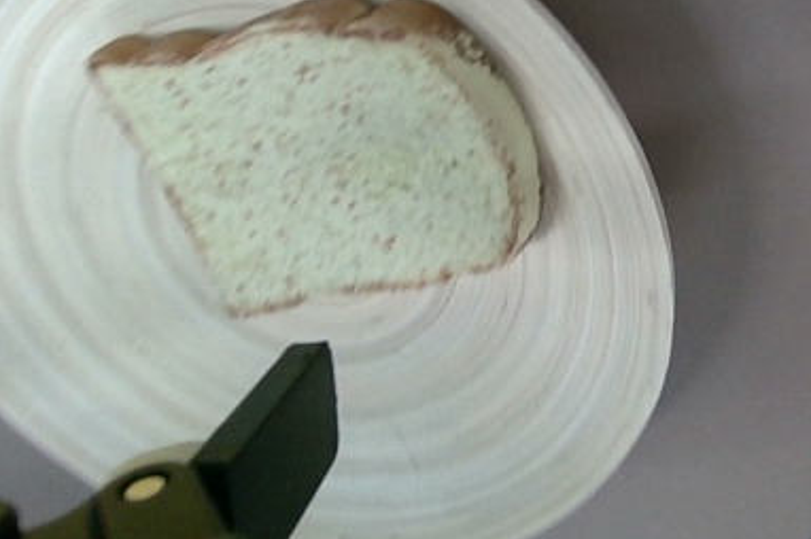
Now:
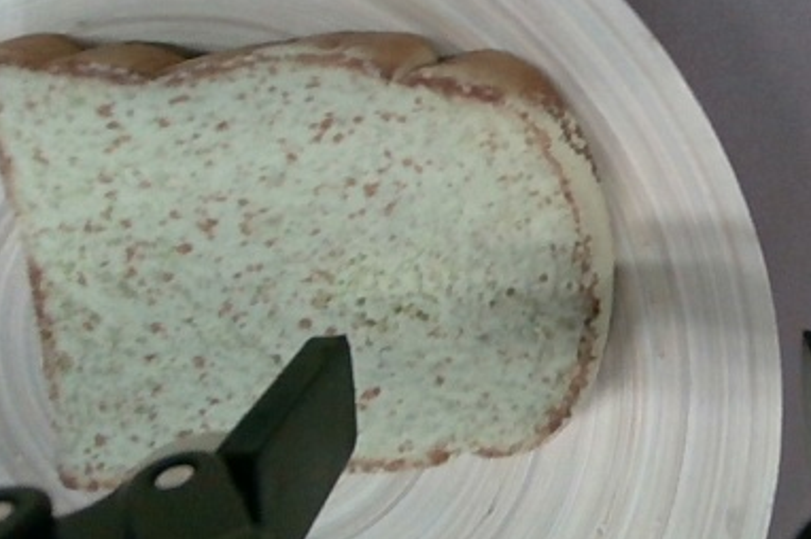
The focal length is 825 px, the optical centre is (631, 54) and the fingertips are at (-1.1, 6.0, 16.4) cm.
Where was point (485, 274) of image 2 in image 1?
[433, 155]
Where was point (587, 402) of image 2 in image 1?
[543, 229]
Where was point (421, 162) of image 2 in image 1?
[369, 86]
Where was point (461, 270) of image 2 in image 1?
[418, 154]
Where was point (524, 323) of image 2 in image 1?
[469, 184]
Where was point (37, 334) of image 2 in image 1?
[183, 228]
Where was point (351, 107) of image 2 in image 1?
[314, 57]
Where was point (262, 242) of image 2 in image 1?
[292, 153]
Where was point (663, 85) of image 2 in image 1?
[517, 6]
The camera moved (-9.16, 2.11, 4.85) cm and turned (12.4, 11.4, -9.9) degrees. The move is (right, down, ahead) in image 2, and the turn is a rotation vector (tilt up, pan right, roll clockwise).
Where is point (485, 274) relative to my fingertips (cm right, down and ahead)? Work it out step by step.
Match in image 1: (433, 155)
Lens distortion: small
With the camera's turn undone = (433, 155) rotated by (-12.4, -11.4, 9.9) degrees = (200, 303)
Parallax in x = 200 - 485 = -285 px
Pixels from centre = 200 - 631 = -431 px
Depth = (focal length × move right - pixels from centre × move ahead) / parallax = (825 × (-9.16) - (-431) × 4.85) / (-285) = (-7557 - (-2090.35)) / (-285) = -5466.65 / (-285) = 19.2 cm
Right of the camera = (x - centre x) × depth / focal length = (485 - 631) × 19.2 / 825 = -3.4 cm
Down from the camera = (y - centre y) × depth / focal length = (274 - 54) × 19.2 / 825 = 5.1 cm
From the fingertips = (right, down, depth) - fingertips = (-3.4, 5.1, 19.2) - (-1.1, 6.0, 16.4) = (-2.3, -0.9, 2.8) cm
If I closed now, would that point be between the fingertips? no
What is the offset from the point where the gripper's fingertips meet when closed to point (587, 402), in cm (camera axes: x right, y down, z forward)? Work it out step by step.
Match in image 1: (543, 229)
Lens distortion: small
With the camera's turn undone = (543, 229) rotated by (-12.4, -11.4, 9.9) degrees = (308, 405)
Parallax in x = 308 - 587 = -279 px
Pixels from centre = 308 - 631 = -323 px
Depth = (focal length × move right - pixels from centre × move ahead) / parallax = (825 × (-9.16) - (-323) × 4.85) / (-279) = (-7557 - (-1566.55)) / (-279) = -5990.45 / (-279) = 21.5 cm
Right of the camera = (x - centre x) × depth / focal length = (587 - 631) × 21.5 / 825 = -1.1 cm
Down from the camera = (y - centre y) × depth / focal length = (402 - 54) × 21.5 / 825 = 9.1 cm
From the fingertips = (right, down, depth) - fingertips = (-1.1, 9.1, 21.5) - (-1.1, 6.0, 16.4) = (0.0, 3.1, 5.1) cm
If I closed now, would that point be between the fingertips? no
